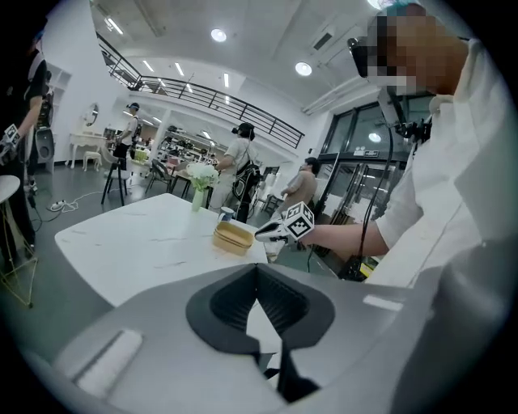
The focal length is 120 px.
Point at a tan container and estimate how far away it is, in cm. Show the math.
Location: (229, 238)
Endpoints: (214, 230), (249, 246)
Size in pixels = √((249 - 214)² + (246 - 230)²) = 38 px
True size ≈ 15.6 cm
Depth = focal length × true size / size in pixels = 120 × 15.6 / 38 = 49.3 cm
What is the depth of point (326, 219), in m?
2.893
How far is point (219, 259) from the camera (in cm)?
42.0
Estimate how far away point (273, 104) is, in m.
3.917
